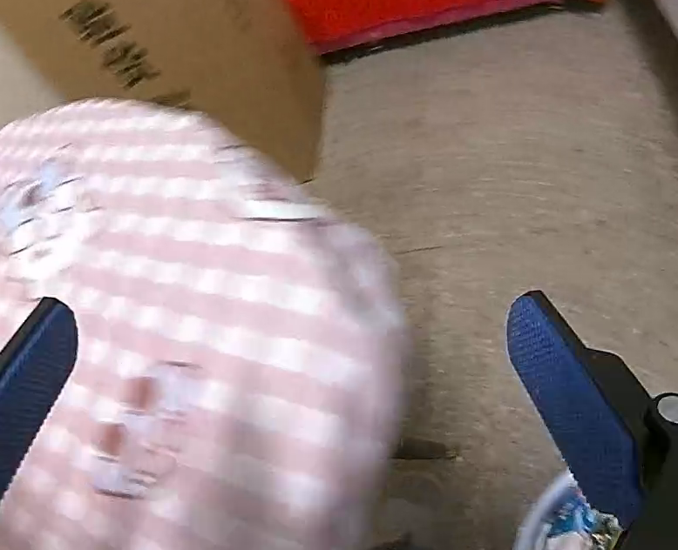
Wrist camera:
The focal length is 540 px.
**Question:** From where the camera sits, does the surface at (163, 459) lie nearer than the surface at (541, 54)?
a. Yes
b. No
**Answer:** a.

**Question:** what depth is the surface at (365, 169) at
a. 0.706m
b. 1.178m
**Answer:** b.

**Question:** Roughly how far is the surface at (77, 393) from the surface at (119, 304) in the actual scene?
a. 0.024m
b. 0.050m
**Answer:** b.

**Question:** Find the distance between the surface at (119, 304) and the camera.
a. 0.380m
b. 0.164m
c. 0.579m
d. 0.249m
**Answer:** d.

